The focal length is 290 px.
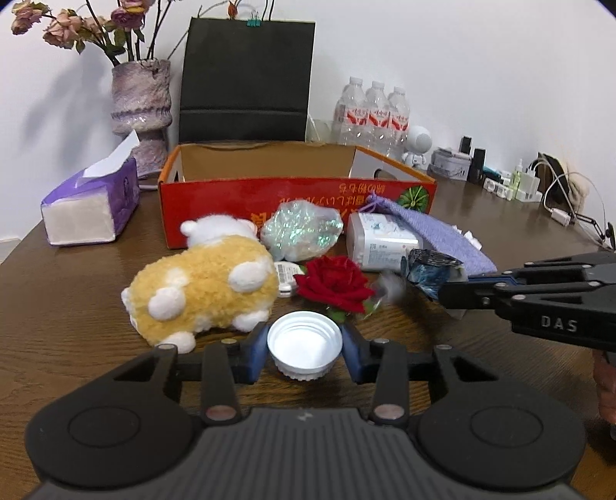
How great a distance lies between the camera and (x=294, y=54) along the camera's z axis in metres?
0.46

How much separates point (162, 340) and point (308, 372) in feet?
0.30

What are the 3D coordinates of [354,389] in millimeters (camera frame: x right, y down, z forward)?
(29, 79, 159)

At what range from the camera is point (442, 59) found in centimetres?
61.7

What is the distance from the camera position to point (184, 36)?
44.5 centimetres

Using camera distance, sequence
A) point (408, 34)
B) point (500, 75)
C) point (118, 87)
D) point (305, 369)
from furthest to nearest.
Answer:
point (500, 75) → point (408, 34) → point (118, 87) → point (305, 369)

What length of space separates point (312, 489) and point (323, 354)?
3.79 inches

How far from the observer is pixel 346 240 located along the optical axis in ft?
1.05

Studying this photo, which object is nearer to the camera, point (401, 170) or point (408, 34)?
point (401, 170)

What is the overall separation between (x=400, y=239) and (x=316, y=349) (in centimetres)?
15.3

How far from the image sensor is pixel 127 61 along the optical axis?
1.258ft

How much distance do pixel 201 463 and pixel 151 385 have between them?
35 mm

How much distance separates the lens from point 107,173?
0.24m

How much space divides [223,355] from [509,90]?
3.834ft

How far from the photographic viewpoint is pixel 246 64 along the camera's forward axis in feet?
1.48

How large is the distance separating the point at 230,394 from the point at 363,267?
208mm

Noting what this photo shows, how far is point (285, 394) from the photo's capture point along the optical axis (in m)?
0.15

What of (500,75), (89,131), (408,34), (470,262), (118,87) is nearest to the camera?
(470,262)

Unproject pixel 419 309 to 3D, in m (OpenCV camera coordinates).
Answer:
(0.096, 0.044, 0.229)

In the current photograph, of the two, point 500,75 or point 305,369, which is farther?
point 500,75

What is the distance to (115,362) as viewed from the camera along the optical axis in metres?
0.15

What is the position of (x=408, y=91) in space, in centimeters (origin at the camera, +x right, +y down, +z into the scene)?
(27.9, -45.8, 65.6)

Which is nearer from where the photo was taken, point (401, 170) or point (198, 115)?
point (401, 170)
